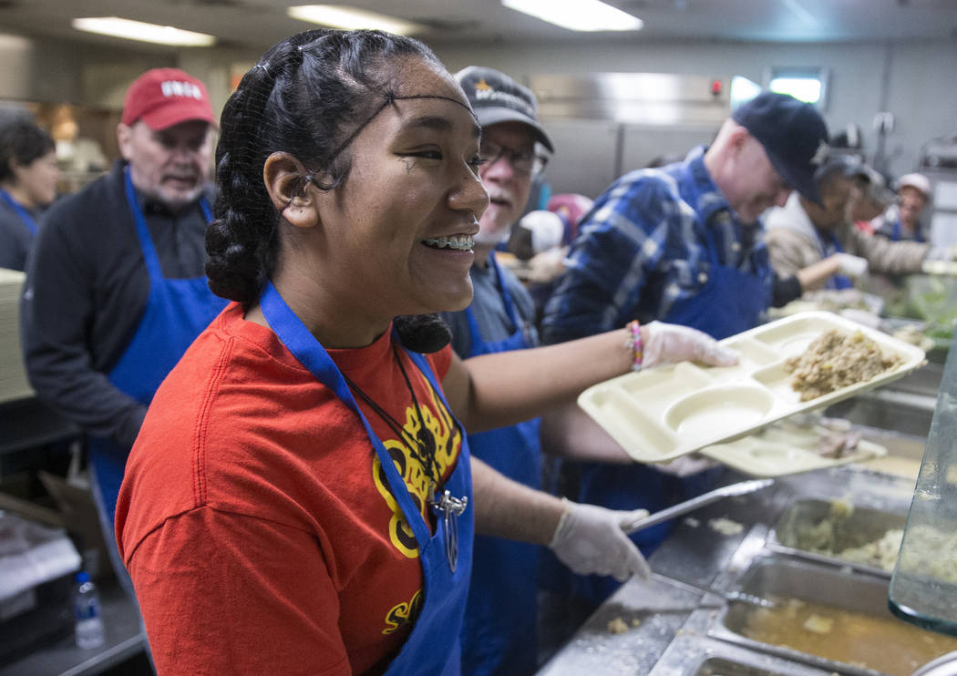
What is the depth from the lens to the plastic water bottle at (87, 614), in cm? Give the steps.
Opposite edges: (86, 572), (90, 649)
True size across the line of sight ≈ 23.7 cm
Size in the image = sqrt((90 - 86)^2 + (649 - 572)^2) = 77 px
Focal length ≈ 730 px
Distance from the camera = focal length * true size / size in the image = 730 * 23.7 / 77 = 224.7 cm
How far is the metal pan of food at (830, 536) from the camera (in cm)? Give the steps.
Opposite edges: (778, 517), (899, 548)
True size across the line of sight ≈ 30.2 cm
Size in the image = sqrt((899 - 778)^2 + (548 - 517)^2) = 125 px
Distance from the camera = focal length * true size / size in the image = 730 * 30.2 / 125 = 176.4 cm
